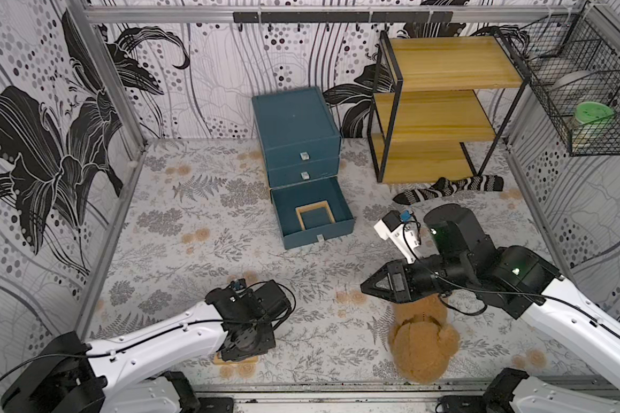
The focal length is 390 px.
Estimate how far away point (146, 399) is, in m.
0.581
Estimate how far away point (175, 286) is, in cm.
93.6
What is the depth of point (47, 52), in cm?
83.8
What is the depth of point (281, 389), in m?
0.800
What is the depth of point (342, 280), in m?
0.941
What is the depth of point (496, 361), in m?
0.817
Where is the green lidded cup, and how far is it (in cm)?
(587, 112), 80.9 cm
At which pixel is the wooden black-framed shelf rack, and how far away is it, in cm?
(426, 99), 113.6 cm
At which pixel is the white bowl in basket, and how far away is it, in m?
(583, 86), 0.805 m
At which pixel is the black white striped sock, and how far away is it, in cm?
(442, 187), 109.4 cm
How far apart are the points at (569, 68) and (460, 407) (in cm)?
77.6
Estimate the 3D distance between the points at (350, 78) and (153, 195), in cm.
65.1
